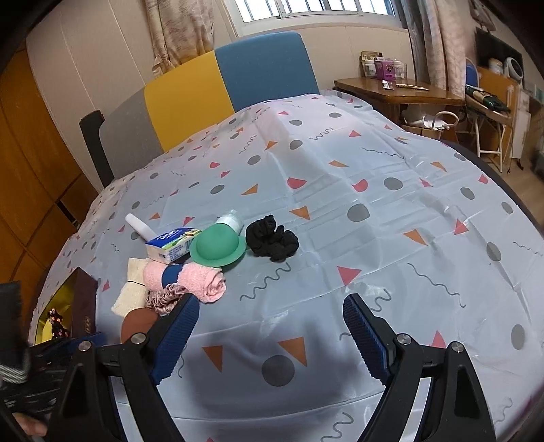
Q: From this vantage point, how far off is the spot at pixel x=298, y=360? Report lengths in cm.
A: 17 centimetres
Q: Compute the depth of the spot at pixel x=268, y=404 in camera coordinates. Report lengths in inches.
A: 6 inches
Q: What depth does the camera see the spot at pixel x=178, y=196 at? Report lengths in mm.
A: 435 millimetres
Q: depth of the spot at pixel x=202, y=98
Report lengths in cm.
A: 72 centimetres
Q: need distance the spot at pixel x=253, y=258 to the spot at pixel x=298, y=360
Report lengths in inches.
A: 5 inches
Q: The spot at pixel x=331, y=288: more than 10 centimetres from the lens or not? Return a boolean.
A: true
